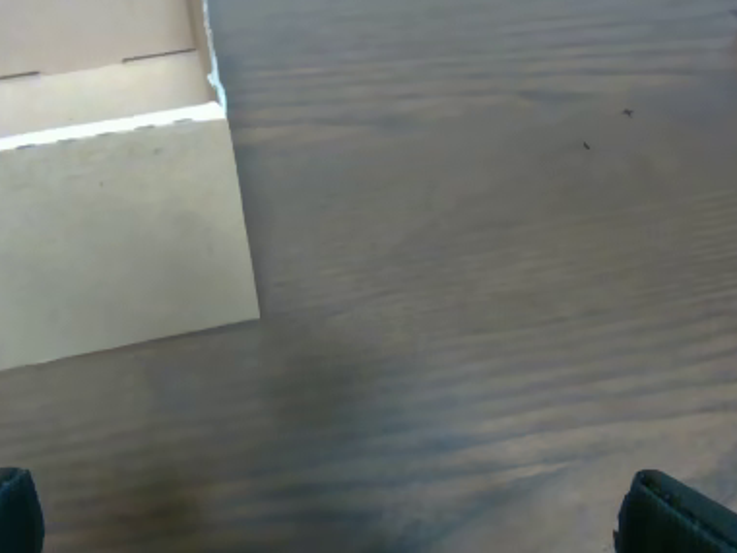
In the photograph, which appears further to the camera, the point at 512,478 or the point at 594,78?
the point at 594,78

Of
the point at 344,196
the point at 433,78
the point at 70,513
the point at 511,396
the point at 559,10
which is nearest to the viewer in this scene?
the point at 70,513

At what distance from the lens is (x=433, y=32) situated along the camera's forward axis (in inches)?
14.75

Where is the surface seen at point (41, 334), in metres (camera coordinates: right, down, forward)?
(-0.117, 0.021, 0.217)

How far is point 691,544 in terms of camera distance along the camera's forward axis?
0.262 feet

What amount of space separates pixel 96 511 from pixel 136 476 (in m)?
0.016

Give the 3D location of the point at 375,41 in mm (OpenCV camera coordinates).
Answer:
(3, -136, 368)

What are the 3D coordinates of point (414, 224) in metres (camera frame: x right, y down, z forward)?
(0.019, -0.023, 0.281)

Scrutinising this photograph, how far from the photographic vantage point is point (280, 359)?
23.7 centimetres

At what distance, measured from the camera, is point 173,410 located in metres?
0.222

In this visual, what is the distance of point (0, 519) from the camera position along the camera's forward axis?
8.2cm

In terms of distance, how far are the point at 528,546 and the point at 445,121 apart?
20.6 cm

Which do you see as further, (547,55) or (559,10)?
(559,10)

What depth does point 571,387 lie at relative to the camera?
0.772 ft

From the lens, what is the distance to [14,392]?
0.732 ft

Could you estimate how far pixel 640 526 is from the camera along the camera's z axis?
9.2 centimetres

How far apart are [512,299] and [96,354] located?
16.5 centimetres

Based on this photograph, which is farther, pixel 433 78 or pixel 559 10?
pixel 559 10

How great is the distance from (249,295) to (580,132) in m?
0.192

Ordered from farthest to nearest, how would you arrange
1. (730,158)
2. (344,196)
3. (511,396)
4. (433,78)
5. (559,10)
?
(559,10) > (433,78) > (730,158) > (344,196) > (511,396)

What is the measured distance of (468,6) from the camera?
15.44 inches

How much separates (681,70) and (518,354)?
216mm

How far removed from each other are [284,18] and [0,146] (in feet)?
0.858
